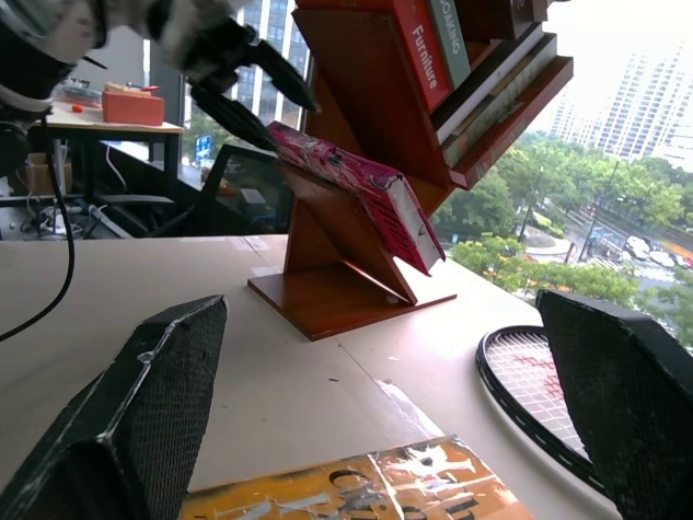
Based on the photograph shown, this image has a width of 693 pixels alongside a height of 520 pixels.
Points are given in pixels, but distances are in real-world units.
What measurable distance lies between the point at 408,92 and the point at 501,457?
334mm

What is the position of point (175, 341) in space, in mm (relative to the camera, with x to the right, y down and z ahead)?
(-30, 14, 74)

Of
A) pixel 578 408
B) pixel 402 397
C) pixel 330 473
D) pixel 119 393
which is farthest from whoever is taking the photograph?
pixel 402 397

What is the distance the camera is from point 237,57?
1.112 ft

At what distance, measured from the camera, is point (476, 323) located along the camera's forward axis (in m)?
0.539

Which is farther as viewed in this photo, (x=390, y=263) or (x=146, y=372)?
(x=390, y=263)

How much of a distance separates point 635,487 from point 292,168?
46.9 cm

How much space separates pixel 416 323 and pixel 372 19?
32.5 centimetres

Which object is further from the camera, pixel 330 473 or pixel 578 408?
pixel 330 473

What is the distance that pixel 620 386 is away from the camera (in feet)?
0.237

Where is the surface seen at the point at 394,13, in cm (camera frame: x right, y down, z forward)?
(4.1, -20.9, 36.2)

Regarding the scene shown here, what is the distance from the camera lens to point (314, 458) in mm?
298

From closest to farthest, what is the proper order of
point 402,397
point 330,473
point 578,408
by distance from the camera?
point 578,408 → point 330,473 → point 402,397

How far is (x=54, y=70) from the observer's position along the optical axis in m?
0.306

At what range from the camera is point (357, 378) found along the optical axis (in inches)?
15.94

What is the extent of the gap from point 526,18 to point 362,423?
446mm

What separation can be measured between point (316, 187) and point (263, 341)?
0.175m

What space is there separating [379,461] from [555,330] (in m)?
0.231

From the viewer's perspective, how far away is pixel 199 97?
33.9 cm

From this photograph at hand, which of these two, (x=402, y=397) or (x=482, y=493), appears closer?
(x=482, y=493)

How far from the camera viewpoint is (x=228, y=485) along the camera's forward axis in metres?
0.249

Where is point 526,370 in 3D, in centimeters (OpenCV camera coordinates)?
(18.3, 11.3, 43.8)

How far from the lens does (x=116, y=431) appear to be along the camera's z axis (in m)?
0.057
